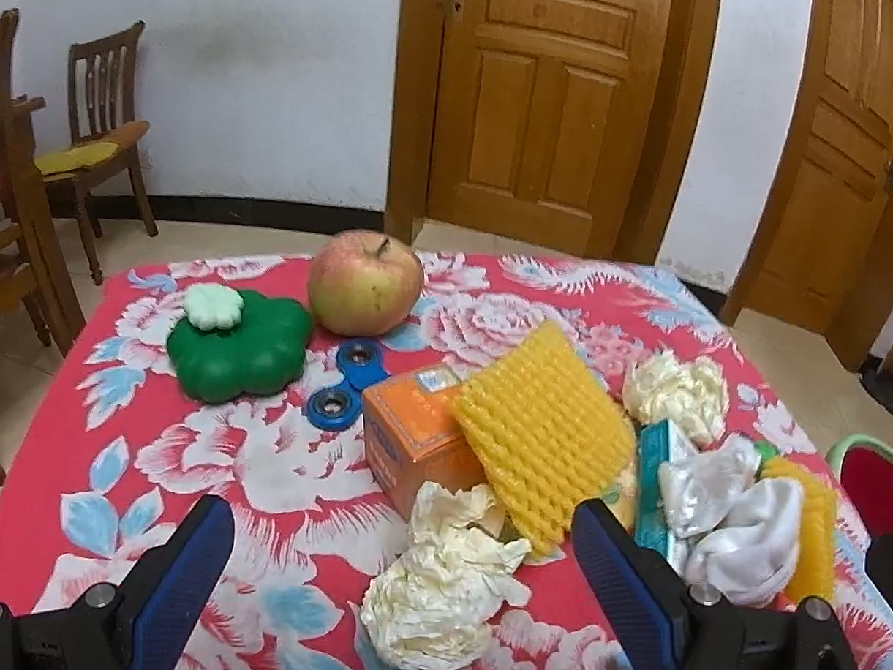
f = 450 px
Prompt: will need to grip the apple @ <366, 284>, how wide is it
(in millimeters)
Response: Approx. 72 mm

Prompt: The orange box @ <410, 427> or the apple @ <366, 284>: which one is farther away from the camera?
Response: The apple

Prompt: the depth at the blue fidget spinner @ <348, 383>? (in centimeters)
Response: Approx. 25.6 cm

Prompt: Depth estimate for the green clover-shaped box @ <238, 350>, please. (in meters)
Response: Approx. 0.246 m

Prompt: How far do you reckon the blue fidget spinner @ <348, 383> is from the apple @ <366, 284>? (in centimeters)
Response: Approx. 5.8 cm

